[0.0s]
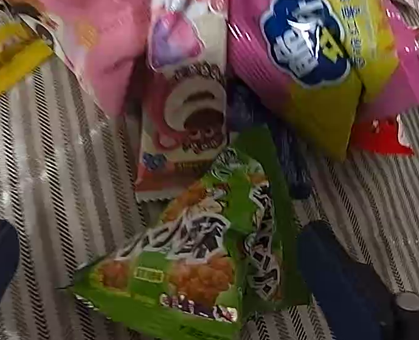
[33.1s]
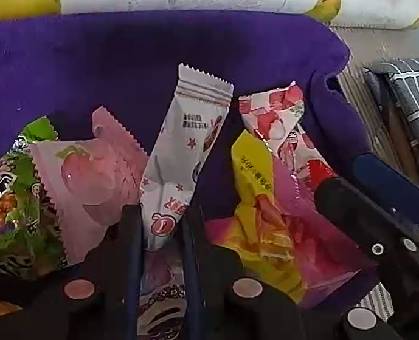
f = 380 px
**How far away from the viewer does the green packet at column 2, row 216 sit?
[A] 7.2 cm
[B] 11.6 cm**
[B] 11.6 cm

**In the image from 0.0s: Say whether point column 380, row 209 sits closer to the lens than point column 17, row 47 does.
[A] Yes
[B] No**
[B] No

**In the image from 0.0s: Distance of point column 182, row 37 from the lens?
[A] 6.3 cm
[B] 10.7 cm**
[B] 10.7 cm

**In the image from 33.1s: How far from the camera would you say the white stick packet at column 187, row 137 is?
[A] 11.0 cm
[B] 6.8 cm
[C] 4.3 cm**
[A] 11.0 cm

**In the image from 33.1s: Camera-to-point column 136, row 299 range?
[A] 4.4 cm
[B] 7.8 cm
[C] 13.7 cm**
[B] 7.8 cm

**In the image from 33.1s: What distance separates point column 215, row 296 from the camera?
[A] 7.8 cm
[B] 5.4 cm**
[A] 7.8 cm

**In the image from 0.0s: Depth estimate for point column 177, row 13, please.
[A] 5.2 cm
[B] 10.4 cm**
[B] 10.4 cm

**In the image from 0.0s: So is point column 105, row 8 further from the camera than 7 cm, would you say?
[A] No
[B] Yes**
[B] Yes

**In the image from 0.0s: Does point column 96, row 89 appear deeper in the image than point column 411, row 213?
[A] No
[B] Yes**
[A] No

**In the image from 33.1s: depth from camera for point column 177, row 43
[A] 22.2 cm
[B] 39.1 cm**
[A] 22.2 cm

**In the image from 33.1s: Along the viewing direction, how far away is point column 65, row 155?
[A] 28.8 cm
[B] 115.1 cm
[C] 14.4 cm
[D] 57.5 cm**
[C] 14.4 cm

